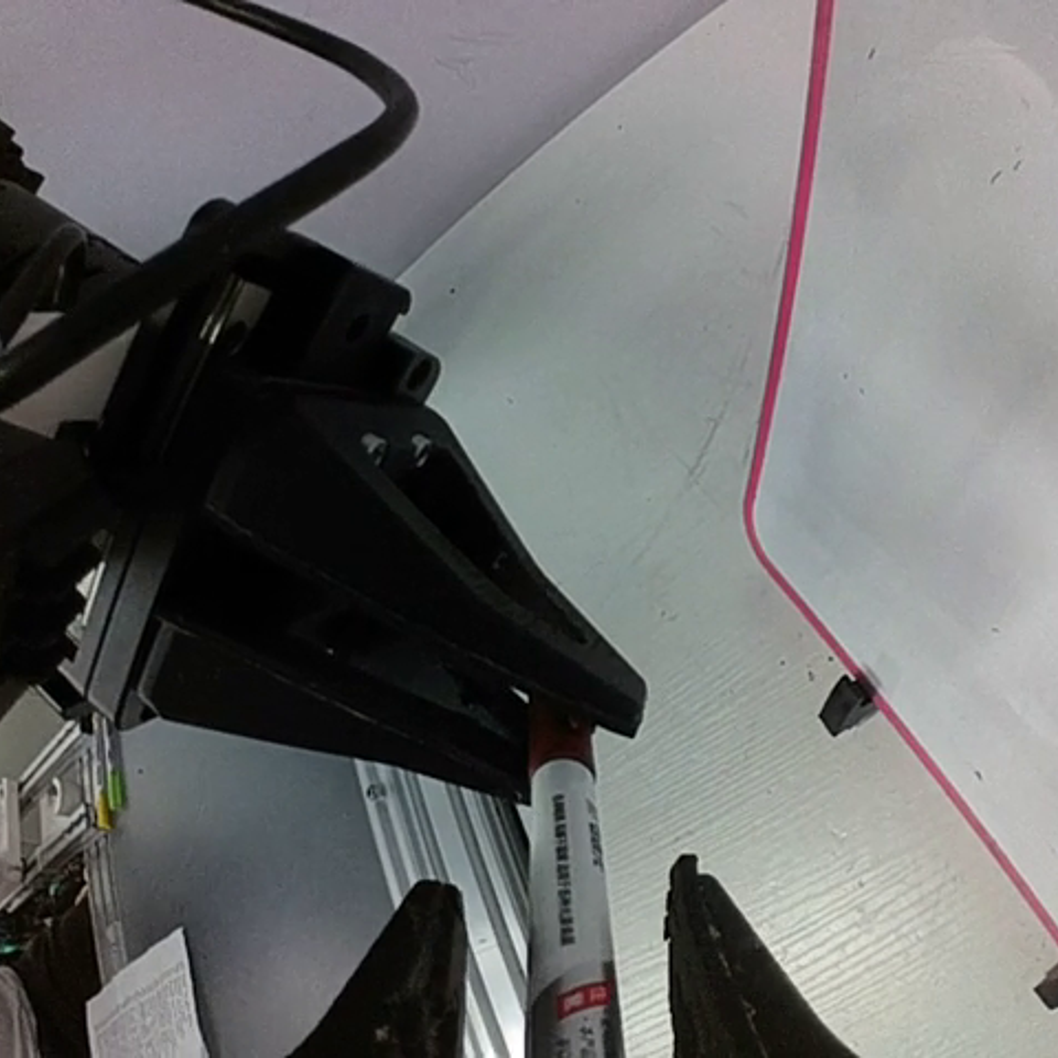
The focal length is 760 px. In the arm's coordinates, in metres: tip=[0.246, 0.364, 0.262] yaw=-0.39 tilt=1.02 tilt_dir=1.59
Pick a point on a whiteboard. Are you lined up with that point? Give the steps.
Whiteboard: at (1012, 494)
Going straight down, the gripper lands at: (576, 911)
Offset right in the image ≈ 0.074 m
Offset up in the image ≈ 0.095 m
Image right, in the arm's axes = (cos(yaw), sin(yaw)) = (cos(-0.39), sin(-0.39)) = (0.925, -0.380)
Image up, in the arm's axes = (-sin(yaw), cos(yaw)) = (0.380, 0.925)
Move = offset right × image right + offset up × image up = 0.074 × (0.925, -0.380) + 0.095 × (0.380, 0.925) = (0.105, 0.060) m
Target = tip + move = (0.246, 0.364) + (0.105, 0.060) = (0.351, 0.424) m
Length of the move = √(0.105² + 0.060²) = 0.121 m
Lined up (within 0.02 m)? 0.121 ≥ 0.02, so no
